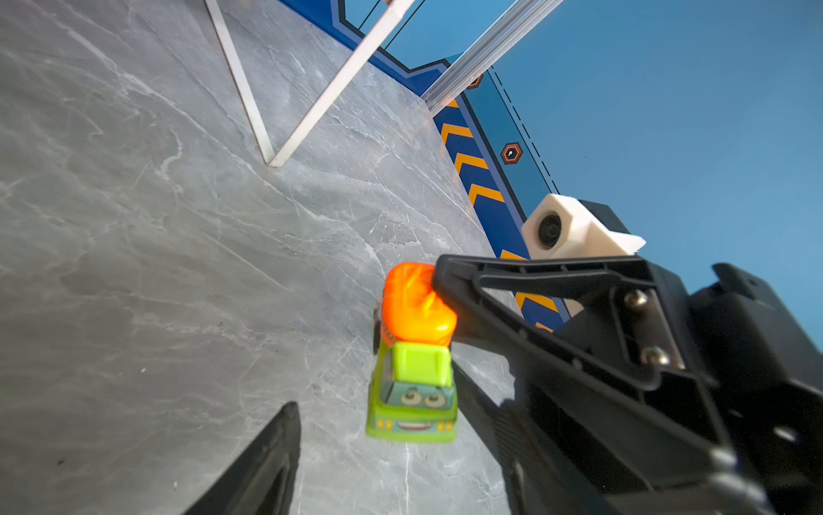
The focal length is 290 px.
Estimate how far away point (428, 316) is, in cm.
9.5
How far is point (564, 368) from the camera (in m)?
0.080
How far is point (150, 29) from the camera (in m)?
0.220
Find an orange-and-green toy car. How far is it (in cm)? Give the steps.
Position in the image: (413, 395)
Endpoints: (374, 349), (450, 355)
Size in the image = sqrt((450 - 374)**2 + (355 - 349)**2) = 76 px
Actual size ~ 2.5 cm
Depth = focal length * actual size / size in the image = 290 * 2.5 / 76 = 9.5 cm
